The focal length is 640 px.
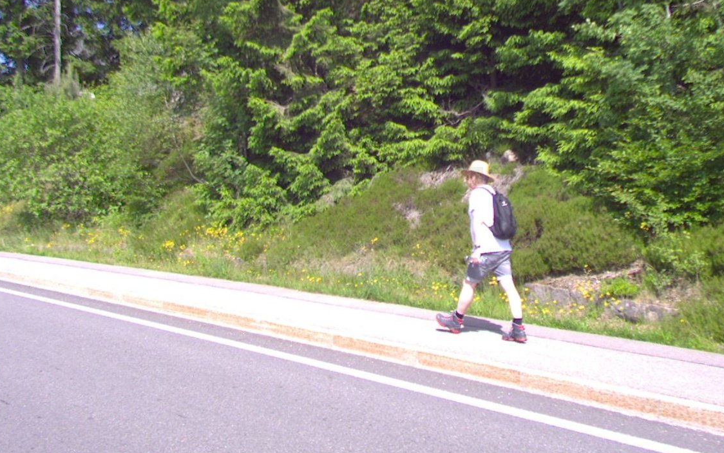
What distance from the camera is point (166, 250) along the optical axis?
48.6 ft

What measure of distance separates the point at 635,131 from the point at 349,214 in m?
5.46

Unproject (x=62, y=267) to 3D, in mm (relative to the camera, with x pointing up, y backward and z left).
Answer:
(-804, -13115, 6046)

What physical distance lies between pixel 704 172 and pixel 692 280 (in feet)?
5.04

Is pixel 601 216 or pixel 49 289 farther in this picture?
pixel 49 289

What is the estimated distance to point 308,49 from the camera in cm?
1413

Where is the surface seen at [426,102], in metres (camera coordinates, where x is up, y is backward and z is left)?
(2.57, -13.49, -1.38)

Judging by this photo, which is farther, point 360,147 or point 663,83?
point 360,147

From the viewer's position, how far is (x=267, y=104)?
14.1 m

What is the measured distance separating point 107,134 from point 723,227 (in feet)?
46.3

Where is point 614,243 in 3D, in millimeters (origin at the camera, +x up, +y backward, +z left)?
(-221, -8622, -3382)

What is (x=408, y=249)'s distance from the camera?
35.5ft

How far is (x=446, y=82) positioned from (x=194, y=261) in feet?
21.4

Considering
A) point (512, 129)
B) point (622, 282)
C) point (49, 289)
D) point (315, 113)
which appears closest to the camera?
point (622, 282)

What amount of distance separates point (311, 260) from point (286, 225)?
74.3 inches

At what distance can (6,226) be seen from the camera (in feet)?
68.3

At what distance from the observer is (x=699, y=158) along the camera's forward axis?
27.2ft

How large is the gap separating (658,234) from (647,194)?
583mm

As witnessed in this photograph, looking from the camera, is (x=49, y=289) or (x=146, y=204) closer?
(x=49, y=289)

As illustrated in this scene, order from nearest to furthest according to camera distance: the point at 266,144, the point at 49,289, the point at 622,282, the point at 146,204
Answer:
the point at 622,282 → the point at 49,289 → the point at 266,144 → the point at 146,204

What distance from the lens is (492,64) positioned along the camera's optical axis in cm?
1295

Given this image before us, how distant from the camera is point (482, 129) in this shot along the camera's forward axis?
1294 cm

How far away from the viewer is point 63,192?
2033 cm
